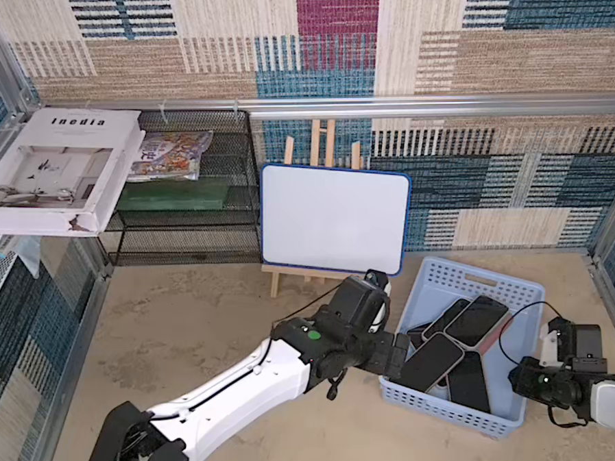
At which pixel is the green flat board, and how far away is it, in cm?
(212, 194), 102.9 cm
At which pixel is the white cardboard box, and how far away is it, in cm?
(65, 170), 76.6 cm
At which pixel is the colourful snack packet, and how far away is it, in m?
(175, 156), 0.858 m
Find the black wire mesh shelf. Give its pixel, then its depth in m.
(212, 219), 1.170 m
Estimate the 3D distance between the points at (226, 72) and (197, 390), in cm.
63.6
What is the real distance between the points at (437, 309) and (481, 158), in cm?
32.7
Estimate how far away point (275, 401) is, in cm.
56.6
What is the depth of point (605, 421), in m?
0.660
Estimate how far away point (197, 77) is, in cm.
92.4
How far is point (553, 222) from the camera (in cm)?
121.6
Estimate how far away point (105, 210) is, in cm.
77.3
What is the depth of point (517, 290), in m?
1.083
